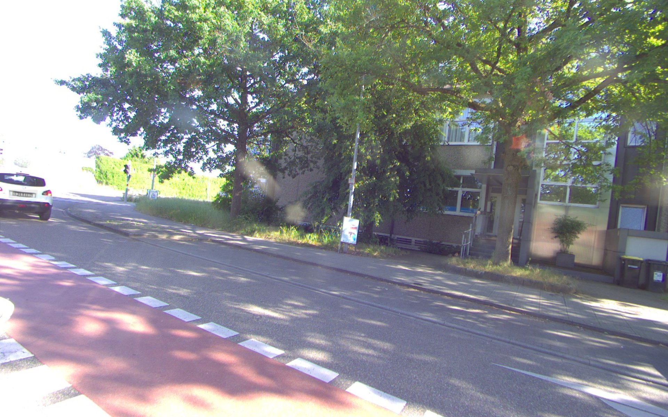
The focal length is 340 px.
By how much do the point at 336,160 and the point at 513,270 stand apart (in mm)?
7895

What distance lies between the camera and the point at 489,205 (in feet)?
59.3

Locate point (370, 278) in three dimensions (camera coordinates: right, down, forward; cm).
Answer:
(89, 148, 871)

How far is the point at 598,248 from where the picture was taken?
15.5m

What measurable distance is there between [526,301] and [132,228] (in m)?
12.4

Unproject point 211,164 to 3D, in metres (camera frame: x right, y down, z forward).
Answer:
(-7.52, -3.09, 20.72)

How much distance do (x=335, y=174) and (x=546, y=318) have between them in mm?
9419

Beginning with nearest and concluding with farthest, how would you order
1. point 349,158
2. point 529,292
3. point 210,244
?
point 529,292
point 210,244
point 349,158

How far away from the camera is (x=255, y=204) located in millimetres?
17628

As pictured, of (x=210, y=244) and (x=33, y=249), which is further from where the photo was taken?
(x=210, y=244)

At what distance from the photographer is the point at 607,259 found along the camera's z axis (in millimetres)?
14459

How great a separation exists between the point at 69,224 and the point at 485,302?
13754 millimetres

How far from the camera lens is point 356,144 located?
1217cm

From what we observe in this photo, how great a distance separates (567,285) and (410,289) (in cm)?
450

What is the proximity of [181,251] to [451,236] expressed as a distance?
14191 mm

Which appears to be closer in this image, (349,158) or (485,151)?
(485,151)

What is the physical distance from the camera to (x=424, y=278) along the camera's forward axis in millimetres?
9096

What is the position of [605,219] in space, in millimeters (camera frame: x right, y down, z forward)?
(12084, 51, 15350)

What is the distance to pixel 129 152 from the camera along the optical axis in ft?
247

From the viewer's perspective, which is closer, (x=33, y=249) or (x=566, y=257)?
(x=33, y=249)

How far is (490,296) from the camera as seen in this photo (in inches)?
312

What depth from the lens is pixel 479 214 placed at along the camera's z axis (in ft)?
50.6

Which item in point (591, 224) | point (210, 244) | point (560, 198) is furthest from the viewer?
point (560, 198)
